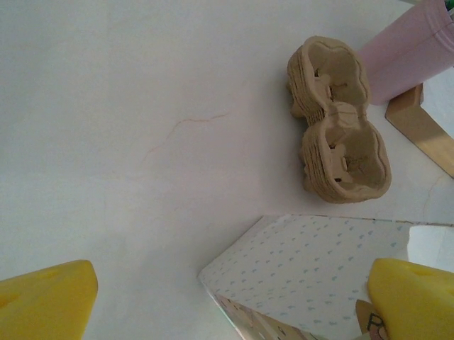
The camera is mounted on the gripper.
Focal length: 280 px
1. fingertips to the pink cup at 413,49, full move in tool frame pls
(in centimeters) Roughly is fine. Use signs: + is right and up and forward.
[+25, +6, +34]
